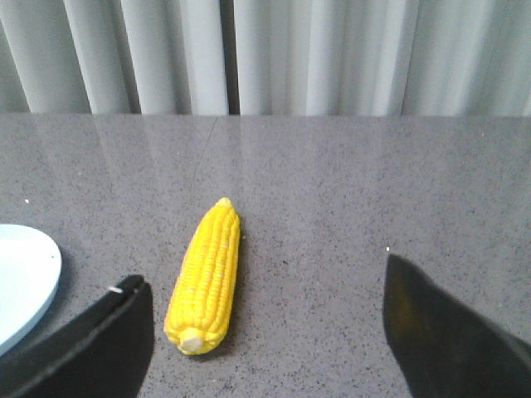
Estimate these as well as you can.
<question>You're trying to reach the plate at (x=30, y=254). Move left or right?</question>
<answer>Relative to my fingers, the plate at (x=30, y=254) is on my left.</answer>
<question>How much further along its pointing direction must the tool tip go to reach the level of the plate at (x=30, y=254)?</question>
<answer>Counting only the direction the gripper points, the plate at (x=30, y=254) is ahead of the jaw tips by 0.263 m.</answer>
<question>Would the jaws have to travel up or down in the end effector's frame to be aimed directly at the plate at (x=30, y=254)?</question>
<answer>In gripper coordinates, pointing straight at the plate at (x=30, y=254) requires the gripper to move down.</answer>
